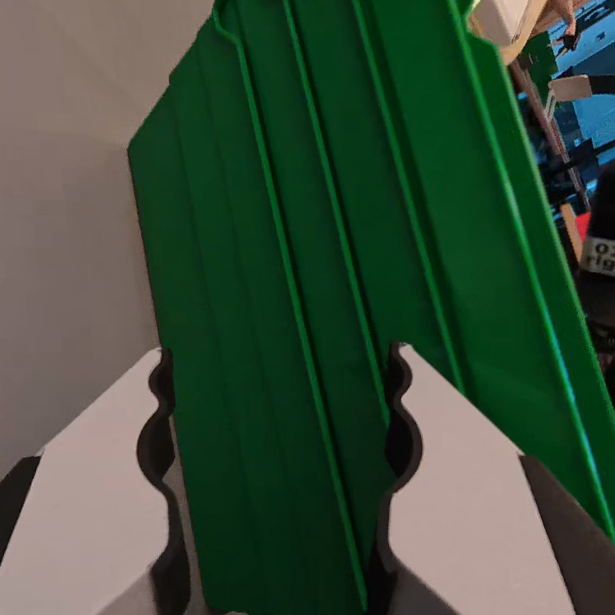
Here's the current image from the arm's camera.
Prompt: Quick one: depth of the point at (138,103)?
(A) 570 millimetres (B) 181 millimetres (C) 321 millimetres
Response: C

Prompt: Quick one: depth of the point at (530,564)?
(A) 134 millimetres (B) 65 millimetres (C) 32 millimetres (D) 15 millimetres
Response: B

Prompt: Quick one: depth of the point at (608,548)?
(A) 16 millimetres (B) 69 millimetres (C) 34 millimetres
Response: B

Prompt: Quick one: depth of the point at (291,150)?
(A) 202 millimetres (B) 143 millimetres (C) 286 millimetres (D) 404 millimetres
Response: A

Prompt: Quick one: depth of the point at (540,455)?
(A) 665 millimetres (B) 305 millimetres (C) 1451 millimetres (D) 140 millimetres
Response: D

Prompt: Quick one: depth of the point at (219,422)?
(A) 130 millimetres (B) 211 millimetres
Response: B

